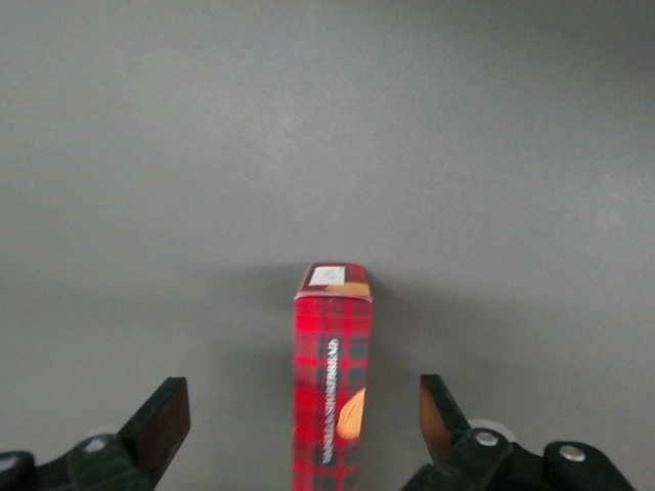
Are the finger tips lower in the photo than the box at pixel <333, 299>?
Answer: Yes.
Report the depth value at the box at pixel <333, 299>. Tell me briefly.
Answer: About 8.3 inches from the camera.
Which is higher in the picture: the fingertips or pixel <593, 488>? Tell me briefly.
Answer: The fingertips are higher in the picture.
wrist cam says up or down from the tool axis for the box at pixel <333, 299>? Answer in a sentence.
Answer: Go up.
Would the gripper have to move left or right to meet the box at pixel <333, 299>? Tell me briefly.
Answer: Right, no doubt.
